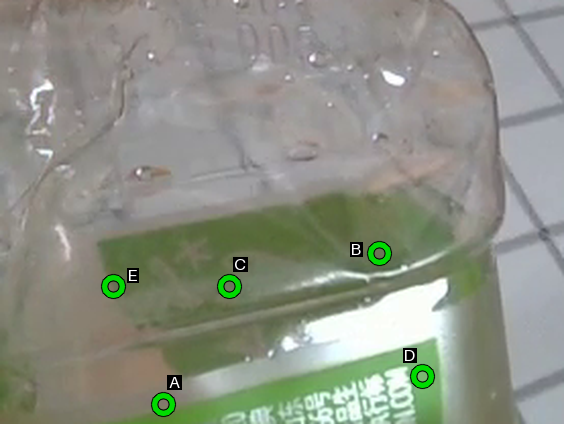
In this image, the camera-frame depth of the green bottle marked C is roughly three inches.
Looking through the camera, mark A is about three inches away.
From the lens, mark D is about three inches away.
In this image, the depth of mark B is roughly three inches.
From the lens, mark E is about three inches away.
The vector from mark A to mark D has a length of one inch.
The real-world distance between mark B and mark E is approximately one inch.
